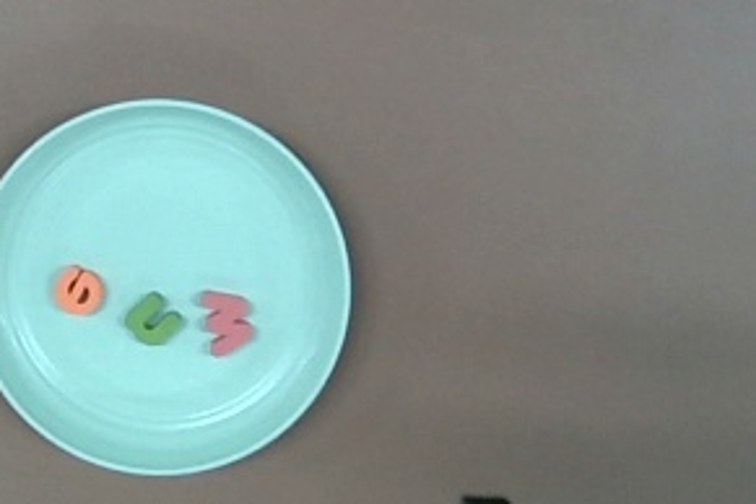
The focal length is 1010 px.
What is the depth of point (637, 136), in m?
0.53
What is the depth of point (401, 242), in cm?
53.9
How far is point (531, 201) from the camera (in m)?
0.53
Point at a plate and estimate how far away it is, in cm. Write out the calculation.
Pixel: (170, 198)
Opposite edges: (159, 100), (159, 474)
Size in pixels = 474 - 100 = 374 px
Physical size ≈ 19.8 cm
Depth = focal length · physical size / size in pixels = 1010 · 19.8 / 374 = 53.5 cm
